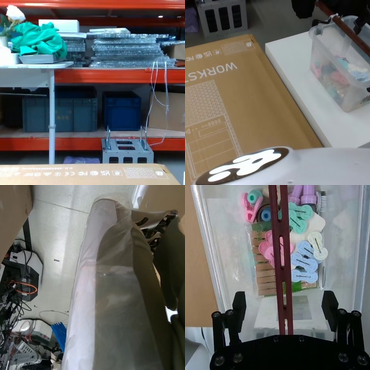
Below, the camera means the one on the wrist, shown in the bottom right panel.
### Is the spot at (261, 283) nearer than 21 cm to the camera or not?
No.

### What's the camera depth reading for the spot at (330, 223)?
I'd say 35.5 cm.

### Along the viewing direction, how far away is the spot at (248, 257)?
40.8 cm.

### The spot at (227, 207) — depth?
Approximately 36.7 cm.

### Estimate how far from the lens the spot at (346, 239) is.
Maybe 36.4 cm.

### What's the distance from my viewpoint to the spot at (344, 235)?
Approximately 36.2 cm.

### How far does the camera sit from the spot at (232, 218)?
Its depth is about 37.8 cm.

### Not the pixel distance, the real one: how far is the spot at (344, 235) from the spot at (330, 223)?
About 3.8 cm.

